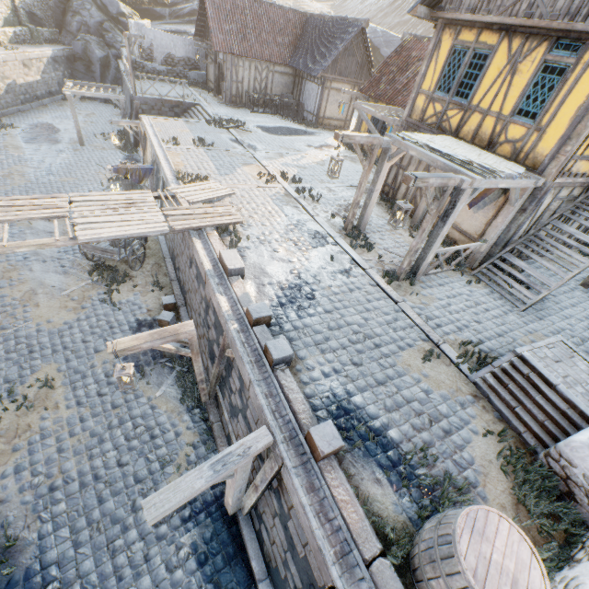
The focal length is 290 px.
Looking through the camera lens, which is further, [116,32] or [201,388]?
[116,32]

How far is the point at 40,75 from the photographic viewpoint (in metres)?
23.4

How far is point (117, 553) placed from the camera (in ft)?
18.5

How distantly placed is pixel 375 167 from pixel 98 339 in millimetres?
15346

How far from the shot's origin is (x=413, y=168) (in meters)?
11.6

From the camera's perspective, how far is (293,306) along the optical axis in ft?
22.4

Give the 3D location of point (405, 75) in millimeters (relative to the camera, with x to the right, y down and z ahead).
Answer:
(5698, -11231, 15133)

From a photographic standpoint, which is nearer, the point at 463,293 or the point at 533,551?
the point at 533,551

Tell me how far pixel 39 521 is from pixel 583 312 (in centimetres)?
1473

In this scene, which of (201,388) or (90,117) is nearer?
(201,388)

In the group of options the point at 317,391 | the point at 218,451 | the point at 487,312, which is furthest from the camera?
the point at 487,312

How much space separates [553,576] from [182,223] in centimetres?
950

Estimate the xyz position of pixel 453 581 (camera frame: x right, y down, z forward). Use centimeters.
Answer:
(159, 287, 295)

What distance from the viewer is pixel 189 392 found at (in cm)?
808

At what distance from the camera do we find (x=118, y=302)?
1018 cm

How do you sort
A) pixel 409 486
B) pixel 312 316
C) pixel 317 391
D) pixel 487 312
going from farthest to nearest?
pixel 487 312, pixel 312 316, pixel 317 391, pixel 409 486

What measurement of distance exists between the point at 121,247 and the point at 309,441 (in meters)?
10.2

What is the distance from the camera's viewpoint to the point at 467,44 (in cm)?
905

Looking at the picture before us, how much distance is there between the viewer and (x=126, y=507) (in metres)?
6.16

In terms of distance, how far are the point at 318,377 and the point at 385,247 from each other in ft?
19.3

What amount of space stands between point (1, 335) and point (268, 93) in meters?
22.0

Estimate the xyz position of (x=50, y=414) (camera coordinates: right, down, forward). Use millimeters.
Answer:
(-5970, 2934, 7195)

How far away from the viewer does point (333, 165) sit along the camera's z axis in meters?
8.02
